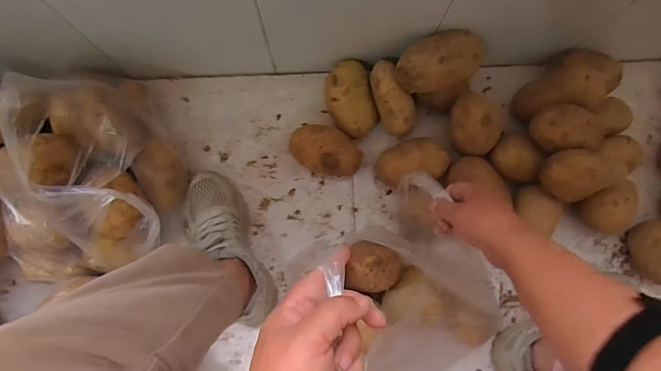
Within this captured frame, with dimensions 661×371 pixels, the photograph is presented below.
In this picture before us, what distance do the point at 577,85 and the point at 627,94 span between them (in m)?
0.232

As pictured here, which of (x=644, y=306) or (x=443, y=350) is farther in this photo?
(x=443, y=350)

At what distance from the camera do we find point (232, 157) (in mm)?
675

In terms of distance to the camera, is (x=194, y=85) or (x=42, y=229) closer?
(x=42, y=229)

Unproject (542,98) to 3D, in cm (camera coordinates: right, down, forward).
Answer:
(32.6, -13.5, 61.3)

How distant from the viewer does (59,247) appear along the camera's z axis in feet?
1.799

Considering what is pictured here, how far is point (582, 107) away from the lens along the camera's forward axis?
586 mm

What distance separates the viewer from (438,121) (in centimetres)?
68.8

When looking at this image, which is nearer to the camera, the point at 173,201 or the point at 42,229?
the point at 42,229

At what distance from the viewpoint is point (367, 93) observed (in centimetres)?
63.7

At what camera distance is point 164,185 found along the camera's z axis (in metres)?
0.587

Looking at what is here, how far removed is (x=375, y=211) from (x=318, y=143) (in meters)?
0.152

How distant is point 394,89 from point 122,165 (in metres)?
0.407

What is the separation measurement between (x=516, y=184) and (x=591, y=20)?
10.20 inches

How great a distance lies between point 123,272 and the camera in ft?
1.343

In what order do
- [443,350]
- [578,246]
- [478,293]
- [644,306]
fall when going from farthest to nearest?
[578,246]
[443,350]
[478,293]
[644,306]

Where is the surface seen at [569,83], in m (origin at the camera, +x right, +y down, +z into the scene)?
(0.352, -0.150, 0.585)

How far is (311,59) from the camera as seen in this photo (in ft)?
2.264

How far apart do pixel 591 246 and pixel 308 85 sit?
0.553 metres

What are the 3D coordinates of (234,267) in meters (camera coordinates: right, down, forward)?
(-0.131, 0.113, 0.545)

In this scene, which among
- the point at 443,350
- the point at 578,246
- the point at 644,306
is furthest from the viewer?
the point at 578,246

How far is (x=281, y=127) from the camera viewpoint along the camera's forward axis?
68.5 cm

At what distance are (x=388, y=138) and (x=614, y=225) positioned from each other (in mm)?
379
